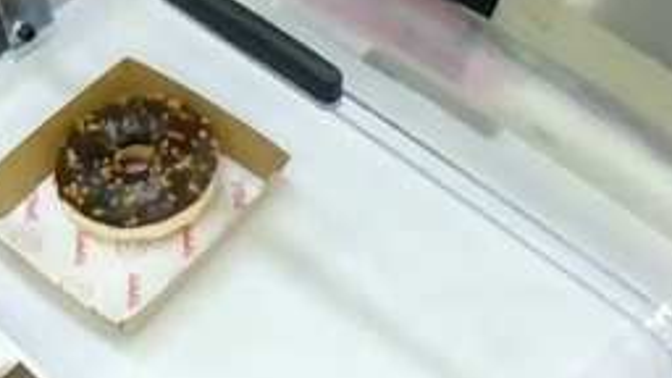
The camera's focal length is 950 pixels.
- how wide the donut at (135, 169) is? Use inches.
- Roughly 3.6 inches.
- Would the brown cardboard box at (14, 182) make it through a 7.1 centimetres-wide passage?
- No
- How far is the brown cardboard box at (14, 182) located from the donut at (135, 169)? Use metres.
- About 0.072 metres.
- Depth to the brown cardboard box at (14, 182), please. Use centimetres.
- I'd estimate 53.5 centimetres.
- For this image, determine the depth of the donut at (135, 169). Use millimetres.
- 532 millimetres, roughly.
